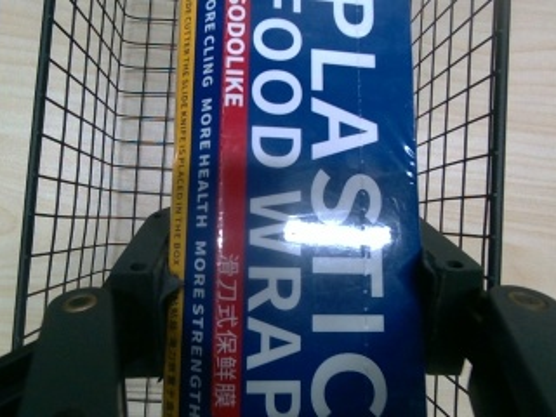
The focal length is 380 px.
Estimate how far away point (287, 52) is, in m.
0.080
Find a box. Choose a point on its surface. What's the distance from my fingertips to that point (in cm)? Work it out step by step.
Where the fingertips would meet: pixel (275, 233), depth: about 11.4 cm
Box: pixel (296, 337), depth: about 7.2 cm
Ahead = object depth - fingertip depth = 7.2 - 11.4 = -4.2 cm
Right of the fingertips: about 0.1 cm
Down from the fingertips: about 1.7 cm
Straight-line distance = sqrt(ahead^2 + right^2 + down^2) = sqrt((-4.2)^2 + 0.1^2 + 1.7^2) = 4.5 cm
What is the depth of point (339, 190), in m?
0.078
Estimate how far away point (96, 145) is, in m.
0.192
